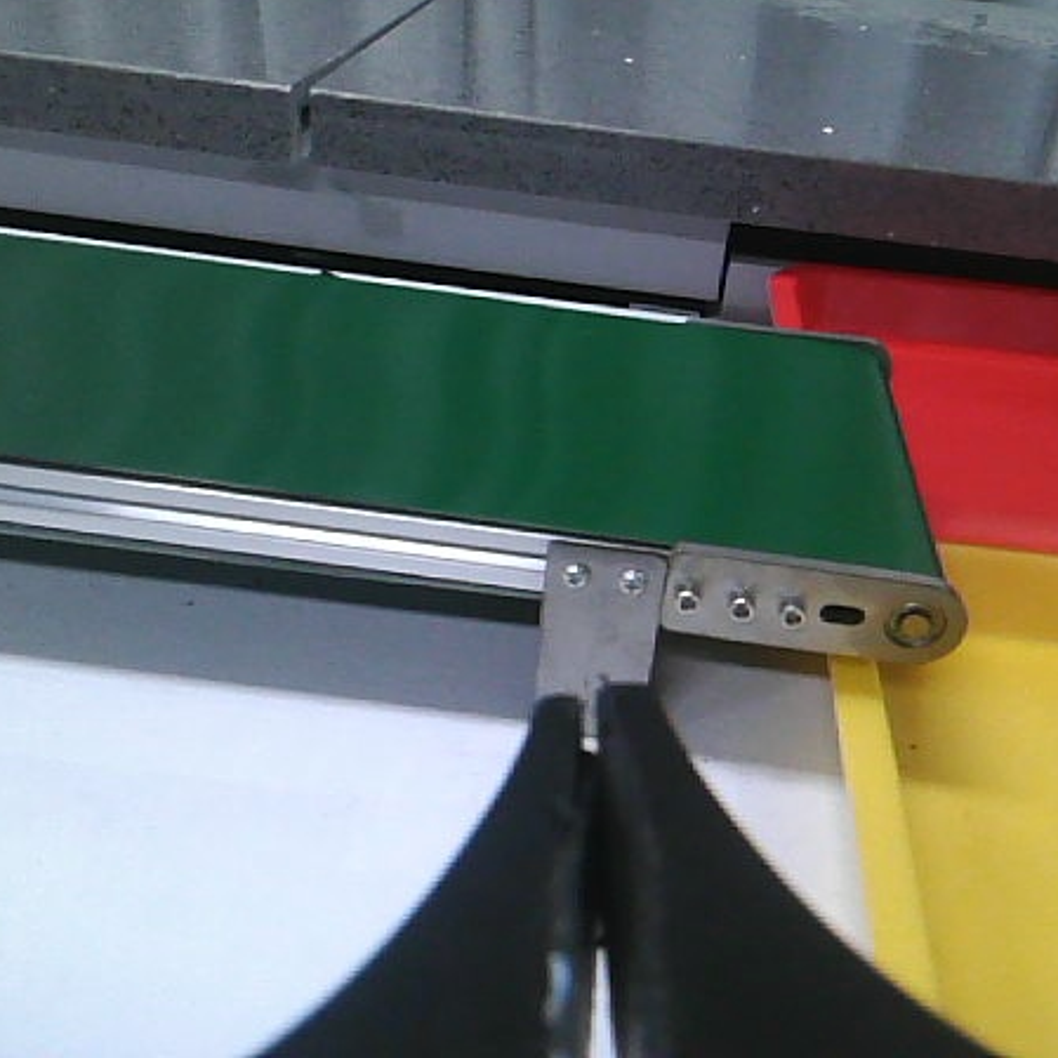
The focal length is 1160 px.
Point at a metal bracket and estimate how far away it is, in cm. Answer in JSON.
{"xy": [599, 611], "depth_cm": 32.5}
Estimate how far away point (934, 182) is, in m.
0.569
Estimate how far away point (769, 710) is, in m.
0.364
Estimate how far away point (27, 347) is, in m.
0.378
